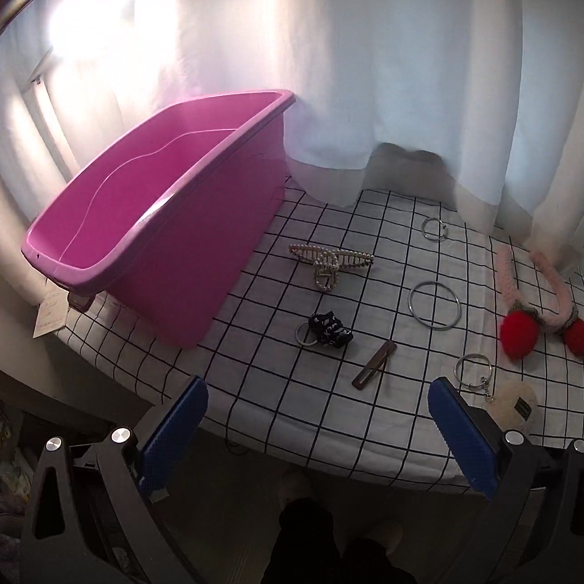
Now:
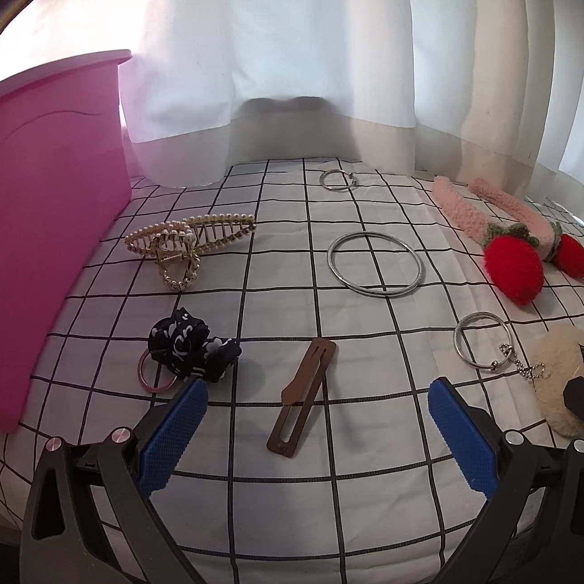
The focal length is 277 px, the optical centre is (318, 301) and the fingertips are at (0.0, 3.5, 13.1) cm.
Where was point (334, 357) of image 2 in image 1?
[393, 351]
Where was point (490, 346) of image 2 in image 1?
[475, 375]
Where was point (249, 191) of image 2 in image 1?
[372, 224]
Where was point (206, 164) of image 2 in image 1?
[345, 192]
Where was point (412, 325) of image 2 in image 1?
[437, 348]
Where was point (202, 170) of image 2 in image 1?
[341, 195]
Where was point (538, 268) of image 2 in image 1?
[533, 340]
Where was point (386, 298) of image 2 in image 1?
[431, 329]
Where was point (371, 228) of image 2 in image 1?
[441, 279]
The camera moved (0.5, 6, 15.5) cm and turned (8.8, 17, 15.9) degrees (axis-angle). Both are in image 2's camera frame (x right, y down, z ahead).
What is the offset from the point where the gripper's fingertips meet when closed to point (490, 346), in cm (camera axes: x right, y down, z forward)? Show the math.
In image 1: (475, 375)
Lens distortion: too large to triangulate
Estimated depth ~ 15.7 cm
Right of the camera ~ 11.5 cm
Down from the camera ~ 3.0 cm
Offset = (right, down, depth) - fingertips = (11.5, 3.0, 15.7) - (0.0, 3.5, 13.1) = (11.5, -0.5, 2.6) cm
Between the fingers? no
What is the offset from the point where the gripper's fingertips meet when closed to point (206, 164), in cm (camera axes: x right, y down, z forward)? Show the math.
In image 1: (345, 192)
Lens distortion: too large to triangulate
Estimated depth ~ 27.0 cm
Right of the camera ~ -12.9 cm
Down from the camera ~ -15.7 cm
Offset = (right, down, depth) - fingertips = (-12.9, -15.7, 27.0) - (0.0, 3.5, 13.1) = (-12.9, -19.2, 13.9) cm
Between the fingers? no
